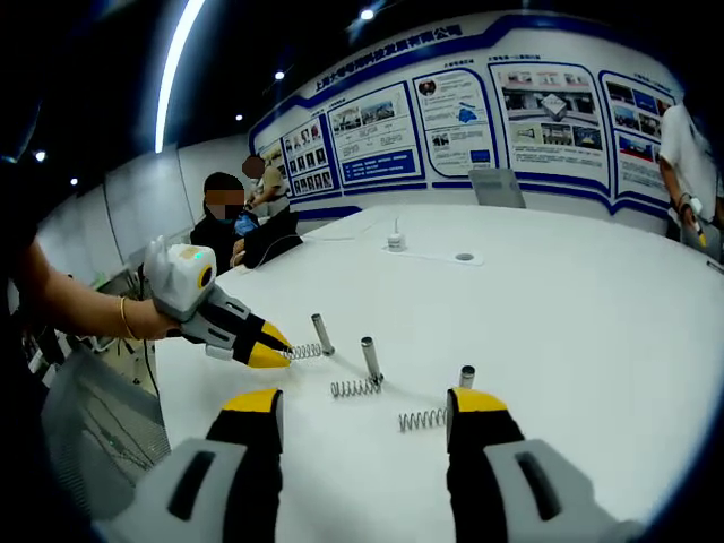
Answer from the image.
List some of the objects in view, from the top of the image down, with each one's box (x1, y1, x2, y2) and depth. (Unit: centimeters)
gray mesh chair: [468, 169, 526, 208]; 120.9 cm
small white bottle: [387, 218, 406, 252]; 55.7 cm
metal cylindrical pin: [311, 313, 335, 356]; 28.9 cm
metal cylindrical pin: [361, 336, 383, 382]; 21.6 cm
metal spring: [282, 344, 322, 361]; 29.6 cm
metal cylindrical pin: [459, 365, 475, 389]; 15.8 cm
metal spring: [330, 378, 381, 398]; 23.5 cm
metal spring: [398, 408, 447, 432]; 18.4 cm

